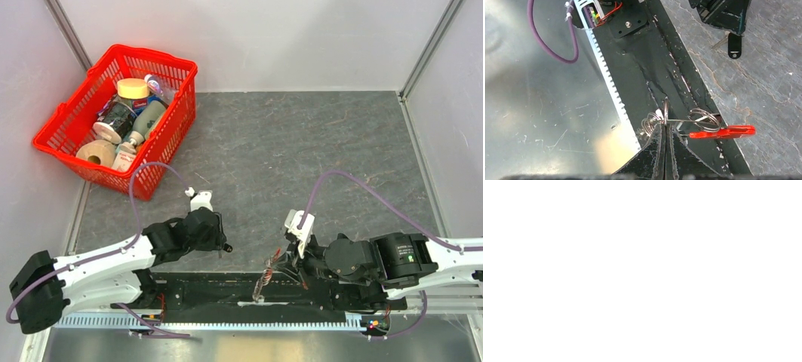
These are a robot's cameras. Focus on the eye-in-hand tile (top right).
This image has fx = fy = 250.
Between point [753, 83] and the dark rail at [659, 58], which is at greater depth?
dark rail at [659, 58]
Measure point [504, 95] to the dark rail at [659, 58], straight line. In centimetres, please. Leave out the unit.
32.1
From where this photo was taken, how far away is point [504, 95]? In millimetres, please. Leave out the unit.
516
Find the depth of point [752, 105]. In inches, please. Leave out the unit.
14.4
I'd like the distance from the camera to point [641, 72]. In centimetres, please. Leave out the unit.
43.3
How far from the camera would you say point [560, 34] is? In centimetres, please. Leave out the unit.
51.3
